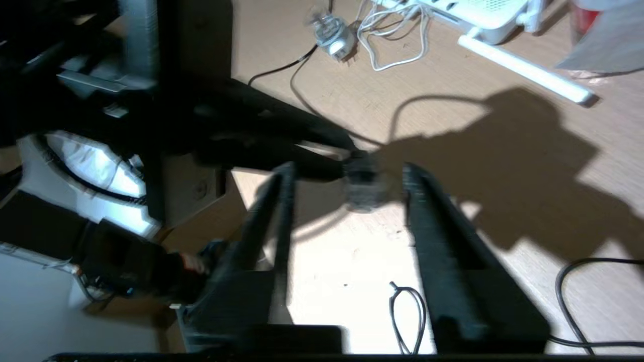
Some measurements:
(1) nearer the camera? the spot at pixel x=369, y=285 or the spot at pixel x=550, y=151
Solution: The spot at pixel x=550, y=151.
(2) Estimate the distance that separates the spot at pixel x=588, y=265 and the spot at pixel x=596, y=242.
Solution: 2.2 cm.
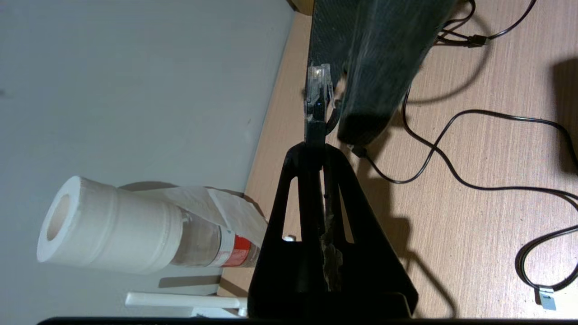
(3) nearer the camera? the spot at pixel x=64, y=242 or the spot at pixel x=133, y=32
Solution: The spot at pixel x=64, y=242.
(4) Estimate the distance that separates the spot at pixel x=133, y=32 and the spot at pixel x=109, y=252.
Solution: 26.8 cm.
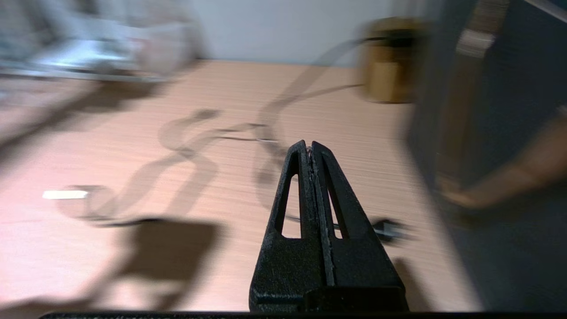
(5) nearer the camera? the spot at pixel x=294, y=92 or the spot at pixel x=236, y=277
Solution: The spot at pixel x=236, y=277.
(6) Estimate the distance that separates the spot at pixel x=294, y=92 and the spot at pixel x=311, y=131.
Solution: 11.7 cm.
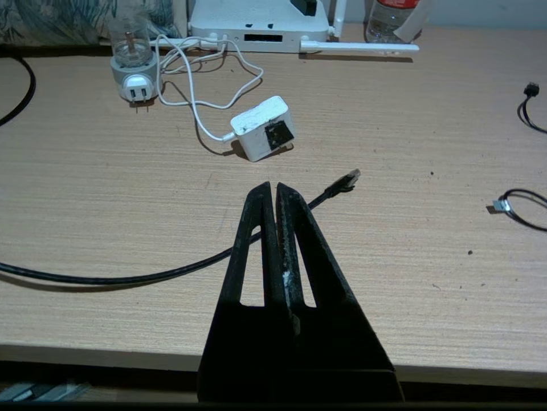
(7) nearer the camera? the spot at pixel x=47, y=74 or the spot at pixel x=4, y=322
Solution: The spot at pixel x=4, y=322.
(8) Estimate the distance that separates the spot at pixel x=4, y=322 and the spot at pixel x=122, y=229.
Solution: 11.8 cm.
